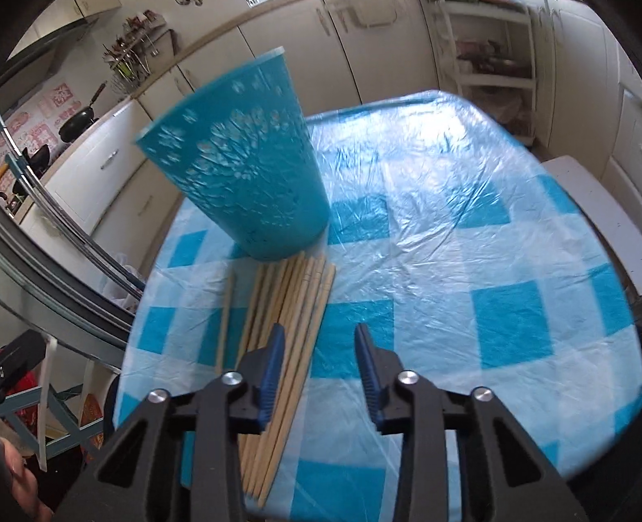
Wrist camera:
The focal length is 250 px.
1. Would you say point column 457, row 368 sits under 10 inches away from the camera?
yep
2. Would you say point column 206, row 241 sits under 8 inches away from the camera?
nope
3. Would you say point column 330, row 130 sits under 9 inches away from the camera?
nope
